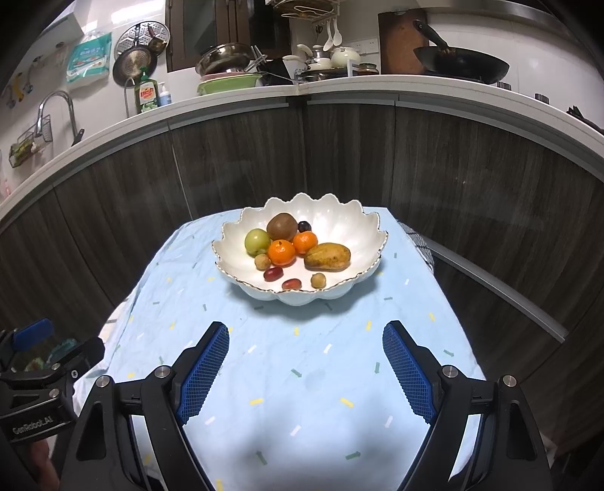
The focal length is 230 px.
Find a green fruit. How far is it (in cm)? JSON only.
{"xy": [256, 239], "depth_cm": 39.9}
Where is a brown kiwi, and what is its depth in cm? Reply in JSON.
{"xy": [282, 227], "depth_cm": 42.3}
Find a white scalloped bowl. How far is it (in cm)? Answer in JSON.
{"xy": [336, 222], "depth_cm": 45.3}
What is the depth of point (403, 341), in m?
0.087
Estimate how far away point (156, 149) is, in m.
0.485
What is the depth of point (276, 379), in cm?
24.2
